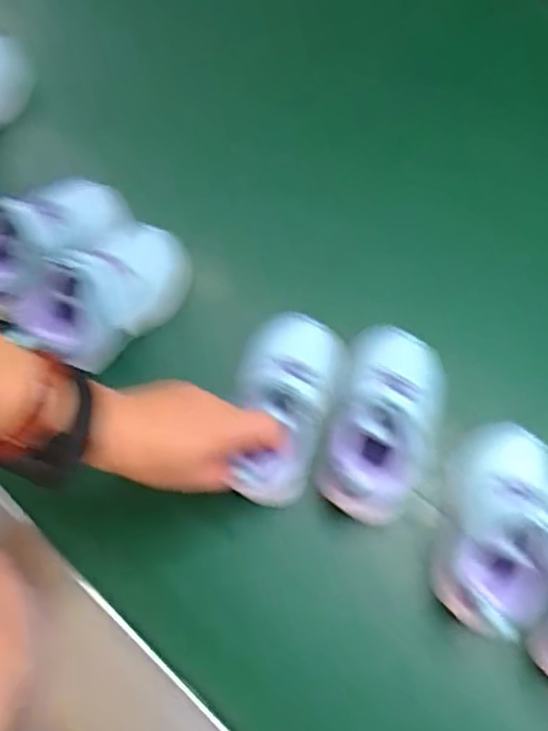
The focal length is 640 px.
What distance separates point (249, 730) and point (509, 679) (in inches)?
7.87

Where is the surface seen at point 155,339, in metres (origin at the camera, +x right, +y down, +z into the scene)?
(-0.129, -0.028, 0.704)

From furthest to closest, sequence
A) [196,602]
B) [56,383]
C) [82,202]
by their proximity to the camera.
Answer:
1. [82,202]
2. [196,602]
3. [56,383]

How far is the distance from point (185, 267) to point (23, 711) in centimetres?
35.7

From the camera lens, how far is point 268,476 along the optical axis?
47.6 cm

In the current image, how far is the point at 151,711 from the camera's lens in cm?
43.8

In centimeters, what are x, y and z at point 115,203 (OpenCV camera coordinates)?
(-13.9, -14.2, 57.7)

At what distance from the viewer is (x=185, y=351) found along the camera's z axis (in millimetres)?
715

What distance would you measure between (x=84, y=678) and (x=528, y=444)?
0.38 meters

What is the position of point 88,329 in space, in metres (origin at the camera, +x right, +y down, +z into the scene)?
(-0.154, -0.030, 0.538)

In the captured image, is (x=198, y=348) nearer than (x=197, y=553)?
No

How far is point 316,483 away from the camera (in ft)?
1.67

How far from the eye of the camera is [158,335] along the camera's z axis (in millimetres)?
702

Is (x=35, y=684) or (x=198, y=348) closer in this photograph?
(x=35, y=684)

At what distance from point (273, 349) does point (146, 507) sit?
0.532 feet

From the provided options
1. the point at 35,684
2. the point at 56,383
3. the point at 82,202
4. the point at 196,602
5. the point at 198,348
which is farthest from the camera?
the point at 198,348

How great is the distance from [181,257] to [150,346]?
18.1 cm

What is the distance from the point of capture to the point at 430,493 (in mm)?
509

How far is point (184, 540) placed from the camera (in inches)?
19.59

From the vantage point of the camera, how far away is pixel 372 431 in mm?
476

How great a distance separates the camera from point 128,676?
0.44 metres

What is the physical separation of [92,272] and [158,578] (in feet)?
0.80

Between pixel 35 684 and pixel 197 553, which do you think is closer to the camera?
pixel 35 684
